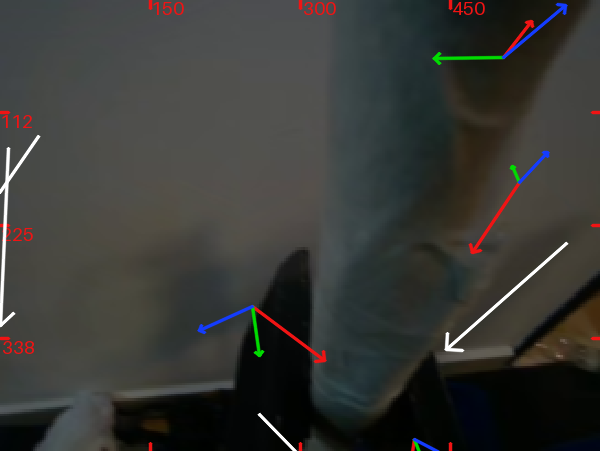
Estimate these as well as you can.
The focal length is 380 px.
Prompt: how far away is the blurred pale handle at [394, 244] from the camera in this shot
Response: 0.055 m

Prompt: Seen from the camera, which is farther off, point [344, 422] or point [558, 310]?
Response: Point [558, 310]

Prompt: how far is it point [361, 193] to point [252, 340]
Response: 0.038 m

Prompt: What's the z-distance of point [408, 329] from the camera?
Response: 0.060 m

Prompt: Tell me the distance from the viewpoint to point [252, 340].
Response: 0.074 m

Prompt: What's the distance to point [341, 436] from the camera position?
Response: 0.068 m

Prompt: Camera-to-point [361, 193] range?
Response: 0.055 m

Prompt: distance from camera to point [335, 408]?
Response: 0.064 m

